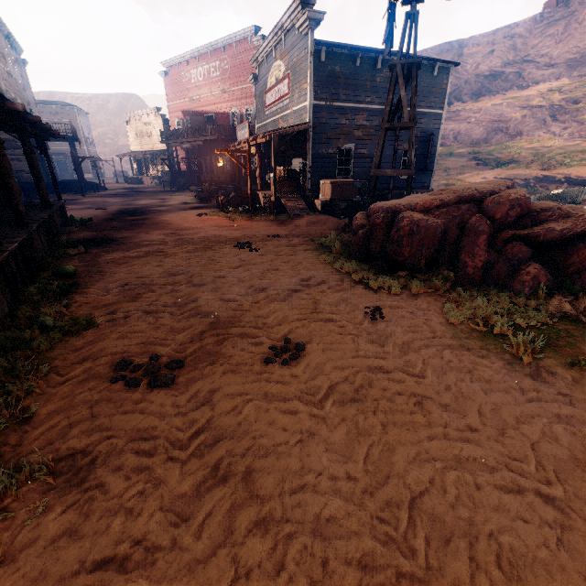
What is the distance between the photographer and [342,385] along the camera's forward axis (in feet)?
11.5

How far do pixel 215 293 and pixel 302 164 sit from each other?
450 inches

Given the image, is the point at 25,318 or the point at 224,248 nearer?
the point at 25,318

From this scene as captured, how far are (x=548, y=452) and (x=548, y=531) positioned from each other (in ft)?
2.74

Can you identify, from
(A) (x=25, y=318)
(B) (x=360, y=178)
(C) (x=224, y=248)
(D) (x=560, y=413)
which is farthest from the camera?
(B) (x=360, y=178)

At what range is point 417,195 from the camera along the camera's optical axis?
7.54 metres

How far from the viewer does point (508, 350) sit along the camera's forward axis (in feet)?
13.8

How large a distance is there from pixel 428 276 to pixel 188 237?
27.1ft

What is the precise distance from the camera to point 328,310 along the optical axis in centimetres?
531

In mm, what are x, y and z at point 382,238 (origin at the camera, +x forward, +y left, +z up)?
(7145, -2177, 1328)

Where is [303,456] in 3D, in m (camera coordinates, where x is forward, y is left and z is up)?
(2.67, -0.10, -1.49)

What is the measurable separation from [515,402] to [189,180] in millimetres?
34024

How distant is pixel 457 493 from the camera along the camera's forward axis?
2.35 metres

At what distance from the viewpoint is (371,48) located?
47.5 ft

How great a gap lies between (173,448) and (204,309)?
2.92 meters

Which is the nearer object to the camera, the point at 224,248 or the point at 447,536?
the point at 447,536

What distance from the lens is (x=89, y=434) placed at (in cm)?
290

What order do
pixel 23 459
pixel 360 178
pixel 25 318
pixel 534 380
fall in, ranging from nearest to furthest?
pixel 23 459 → pixel 534 380 → pixel 25 318 → pixel 360 178

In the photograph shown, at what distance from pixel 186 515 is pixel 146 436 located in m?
0.94

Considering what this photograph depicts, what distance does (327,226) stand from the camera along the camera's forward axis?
1204 cm

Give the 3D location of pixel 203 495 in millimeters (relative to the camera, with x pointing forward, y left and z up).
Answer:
(2357, 718, -1632)

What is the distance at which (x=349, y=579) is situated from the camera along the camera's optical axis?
1851 mm
